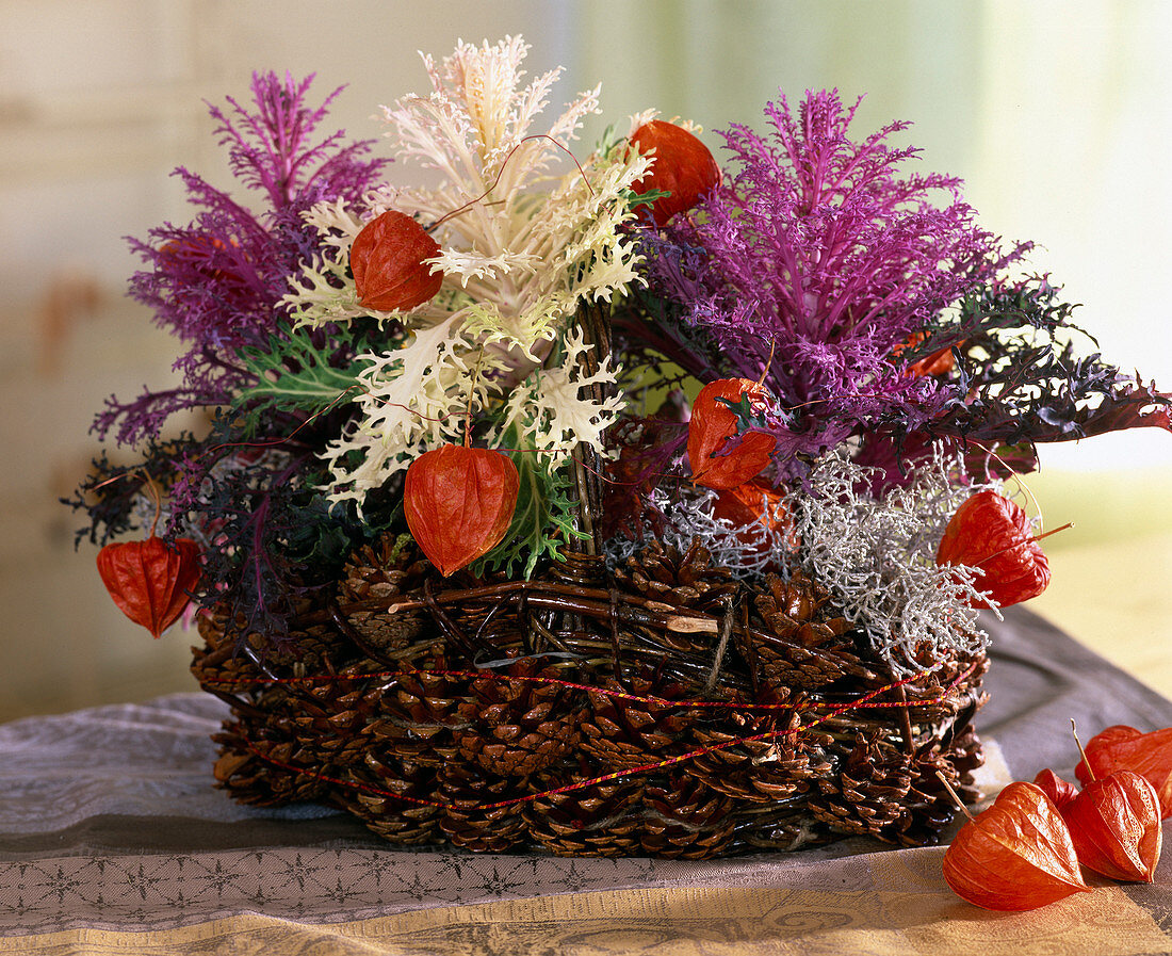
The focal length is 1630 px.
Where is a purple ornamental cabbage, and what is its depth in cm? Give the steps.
Location: (824, 268)
Edge pixels: (782, 99), (852, 433)
Span in the image = sqrt((852 - 782)^2 + (433 - 99)^2) = 341 px
Actual span: about 14.7 cm
Depth = focal length * actual span / span in the image = 1630 * 14.7 / 341 = 70.3 cm
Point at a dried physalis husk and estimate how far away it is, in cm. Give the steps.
Location: (1014, 854)
Edge pixels: (945, 875), (1069, 837)
Span in the image = sqrt((1069 - 945)^2 + (875 - 837)^2) = 130 px
Actual span: about 5.1 cm
Depth = focal length * actual span / span in the image = 1630 * 5.1 / 130 = 63.9 cm
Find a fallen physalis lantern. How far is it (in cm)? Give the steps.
Location: (1116, 824)
Edge pixels: (1073, 720), (1138, 881)
Span in the image = sqrt((1138 - 1073)^2 + (881 - 720)^2) = 174 px
Actual span: about 7.1 cm
Depth = focal length * actual span / span in the image = 1630 * 7.1 / 174 = 66.5 cm
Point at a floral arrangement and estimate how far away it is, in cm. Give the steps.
Location: (590, 358)
Edge pixels: (115, 399), (1165, 399)
Span in the image = 1165 - 115 = 1050 px
Actual span: about 45.4 cm
Depth = focal length * actual span / span in the image = 1630 * 45.4 / 1050 = 70.5 cm
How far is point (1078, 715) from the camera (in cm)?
86.9
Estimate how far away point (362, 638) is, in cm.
70.4
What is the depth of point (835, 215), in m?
0.679
